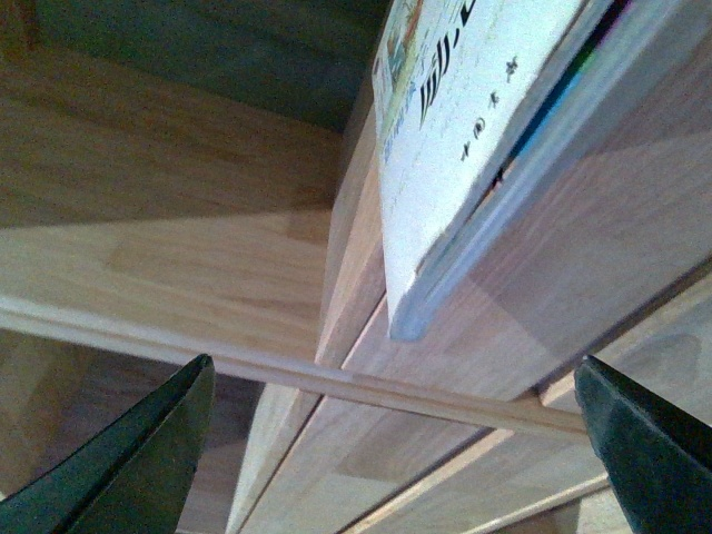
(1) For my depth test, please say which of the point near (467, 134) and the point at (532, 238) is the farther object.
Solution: point at (532, 238)
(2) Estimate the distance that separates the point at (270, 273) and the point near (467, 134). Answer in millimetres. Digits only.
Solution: 264
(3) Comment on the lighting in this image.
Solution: The lighting is uneven, with a bright area on the pale cover and nearby wood and deep shadow in parts of the shelving.
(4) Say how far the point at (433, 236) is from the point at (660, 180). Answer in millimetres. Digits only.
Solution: 128
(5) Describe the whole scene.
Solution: The view is tilted and shows light wooden shelving with several boards and compartments. A book or booklet with a pale cover and dark printed characters rests at the upper right, and two dark gripper fingers reach in from the bottom corners.
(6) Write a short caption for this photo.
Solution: A pale-covered book leans on wooden shelving, seen between two dark gripper fingers.
